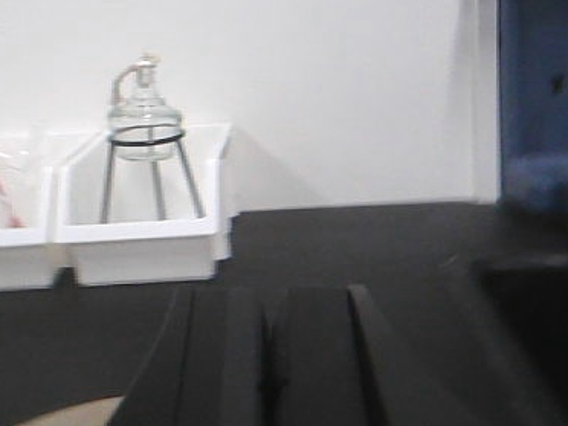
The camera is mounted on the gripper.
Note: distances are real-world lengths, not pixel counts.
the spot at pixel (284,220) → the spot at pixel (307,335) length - 790 millimetres
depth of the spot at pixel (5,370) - 597 millimetres
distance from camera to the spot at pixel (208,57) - 884 millimetres
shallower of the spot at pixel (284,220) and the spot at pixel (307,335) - the spot at pixel (307,335)
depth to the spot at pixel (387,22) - 870 millimetres
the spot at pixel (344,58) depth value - 884 millimetres
